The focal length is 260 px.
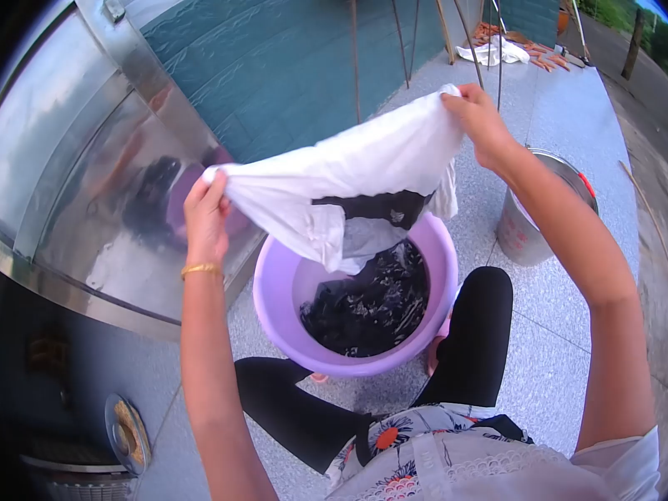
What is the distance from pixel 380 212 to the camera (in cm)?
44.7

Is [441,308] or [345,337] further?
[345,337]

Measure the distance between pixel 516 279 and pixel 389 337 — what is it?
0.472 m

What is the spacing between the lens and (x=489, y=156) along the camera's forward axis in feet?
0.734

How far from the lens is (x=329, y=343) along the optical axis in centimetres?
73.1

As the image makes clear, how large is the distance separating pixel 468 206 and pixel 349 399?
0.794m

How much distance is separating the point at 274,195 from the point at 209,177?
0.319ft

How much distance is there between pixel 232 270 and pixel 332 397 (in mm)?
553

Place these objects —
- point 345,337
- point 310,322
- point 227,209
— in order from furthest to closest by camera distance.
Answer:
point 310,322, point 345,337, point 227,209

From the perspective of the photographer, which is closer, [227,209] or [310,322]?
[227,209]

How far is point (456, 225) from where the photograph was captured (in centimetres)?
83.7

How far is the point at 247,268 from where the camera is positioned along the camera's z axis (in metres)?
0.948

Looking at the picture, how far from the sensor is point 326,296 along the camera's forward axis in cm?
80.9

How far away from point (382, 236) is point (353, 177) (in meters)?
0.205

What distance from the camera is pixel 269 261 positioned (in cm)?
77.6

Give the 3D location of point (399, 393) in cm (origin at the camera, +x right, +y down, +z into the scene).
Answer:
(19.2, 43.3, 66.8)

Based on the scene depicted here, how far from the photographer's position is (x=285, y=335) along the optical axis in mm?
667

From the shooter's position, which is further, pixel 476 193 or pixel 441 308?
pixel 476 193

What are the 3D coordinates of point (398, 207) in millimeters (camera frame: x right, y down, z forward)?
(111, -76, 433)

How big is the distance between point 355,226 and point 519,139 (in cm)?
107.6

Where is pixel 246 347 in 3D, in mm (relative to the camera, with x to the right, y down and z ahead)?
(-329, 354, 855)

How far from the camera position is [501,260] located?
738 millimetres

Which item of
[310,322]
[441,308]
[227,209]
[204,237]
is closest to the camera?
[204,237]
